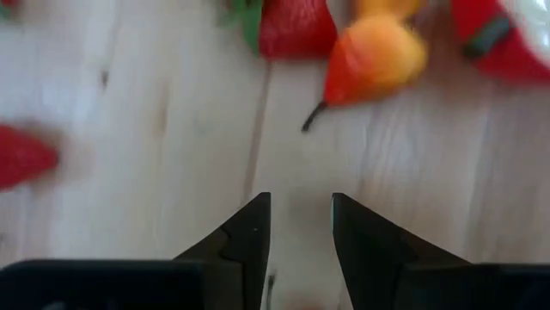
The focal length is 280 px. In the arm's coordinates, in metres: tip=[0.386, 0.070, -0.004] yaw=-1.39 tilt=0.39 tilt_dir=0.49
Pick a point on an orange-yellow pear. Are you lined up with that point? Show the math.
Orange-yellow pear: at (373, 56)
Where the gripper would land: (303, 200)
Error right in the image ≈ 0.023 m
Error up in the image ≈ 0.051 m
Image right, in the arm's axes = (cos(yaw), sin(yaw)) = (cos(-1.39), sin(-1.39)) = (0.180, -0.984)
Image up, in the arm's axes = (-sin(yaw), cos(yaw)) = (0.984, 0.180)
Move = error right × image right + error up × image up = 0.023 × (0.180, -0.984) + 0.051 × (0.984, 0.180) = (0.054, -0.013) m
New position = tip + move = (0.386, 0.070) + (0.054, -0.013) = (0.440, 0.057) m
Distance to move = √(0.054² + (-0.013)²) = 0.056 m
Lined up (within 0.02 m)? 0.056 ≥ 0.02, so no
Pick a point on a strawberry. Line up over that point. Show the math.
Strawberry: at (292, 25)
Where the gripper would land: (303, 200)
Error right in the image ≈ -0.003 m
Error up in the image ≈ 0.063 m
Image right, in the arm's axes = (cos(yaw), sin(yaw)) = (cos(-1.39), sin(-1.39)) = (0.180, -0.984)
Image up, in the arm's axes = (-sin(yaw), cos(yaw)) = (0.984, 0.180)
Move = error right × image right + error up × image up = -0.003 × (0.180, -0.984) + 0.063 × (0.984, 0.180) = (0.061, 0.014) m
New position = tip + move = (0.386, 0.070) + (0.061, 0.014) = (0.447, 0.084) m
Distance to move = √(0.061² + 0.014²) = 0.063 m
Lined up before moving (within 0.02 m)? 0.063 ≥ 0.02, so no
